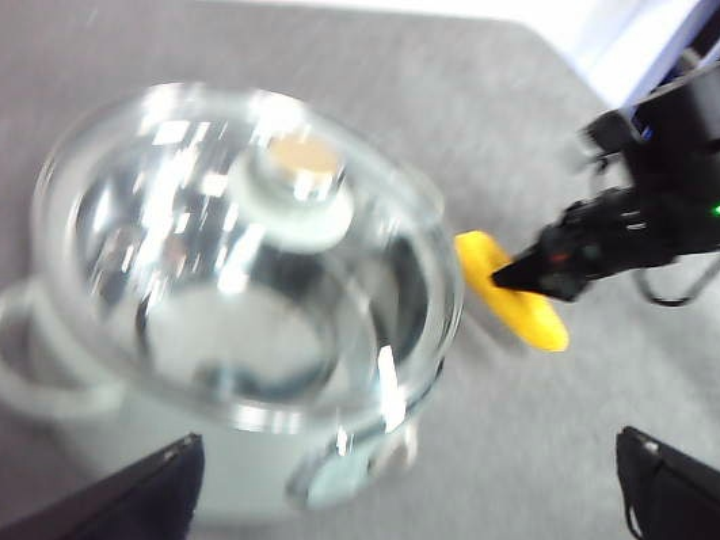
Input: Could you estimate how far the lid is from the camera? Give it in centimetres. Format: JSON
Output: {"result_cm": 45.4}
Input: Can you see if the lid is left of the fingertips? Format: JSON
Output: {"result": true}
